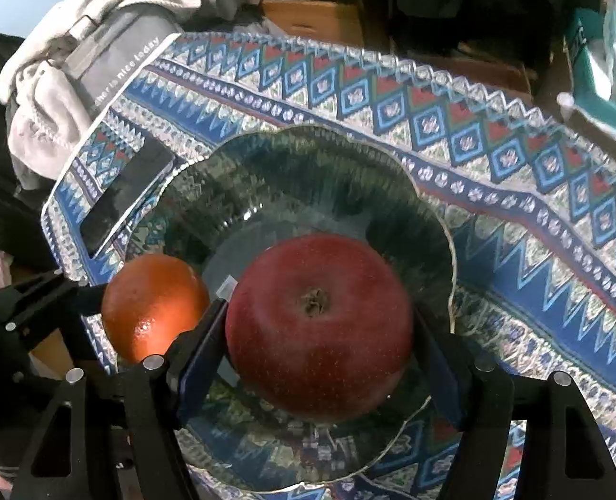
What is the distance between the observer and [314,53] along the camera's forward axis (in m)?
0.254

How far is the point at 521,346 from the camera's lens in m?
0.135

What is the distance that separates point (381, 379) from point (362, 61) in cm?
26.8

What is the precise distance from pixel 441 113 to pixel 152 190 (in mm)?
299

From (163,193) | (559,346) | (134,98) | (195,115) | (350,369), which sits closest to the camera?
(350,369)

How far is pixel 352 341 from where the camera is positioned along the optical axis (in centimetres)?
7.6

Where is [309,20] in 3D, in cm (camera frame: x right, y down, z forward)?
(-0.3, -60.1, 60.0)

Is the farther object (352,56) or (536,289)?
(352,56)

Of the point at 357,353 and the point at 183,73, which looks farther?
the point at 183,73

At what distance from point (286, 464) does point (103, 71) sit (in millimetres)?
582

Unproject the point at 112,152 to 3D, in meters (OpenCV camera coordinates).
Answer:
(-0.279, -0.132, 0.333)

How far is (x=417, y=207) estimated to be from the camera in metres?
0.151

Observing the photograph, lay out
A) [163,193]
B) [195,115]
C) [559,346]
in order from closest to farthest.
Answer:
[559,346], [163,193], [195,115]

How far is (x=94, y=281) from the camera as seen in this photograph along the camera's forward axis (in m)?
0.264

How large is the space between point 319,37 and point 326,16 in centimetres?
8.8

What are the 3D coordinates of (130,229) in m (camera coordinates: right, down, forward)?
(-0.199, -0.020, 0.285)

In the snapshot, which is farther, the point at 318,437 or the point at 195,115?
the point at 195,115

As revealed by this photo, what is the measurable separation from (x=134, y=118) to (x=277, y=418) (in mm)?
406

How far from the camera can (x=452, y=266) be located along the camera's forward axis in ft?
0.425

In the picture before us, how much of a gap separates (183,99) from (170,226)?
18.6 centimetres

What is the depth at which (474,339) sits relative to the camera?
0.142 meters

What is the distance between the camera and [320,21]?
1.918 feet

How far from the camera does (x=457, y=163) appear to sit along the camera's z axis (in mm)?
194
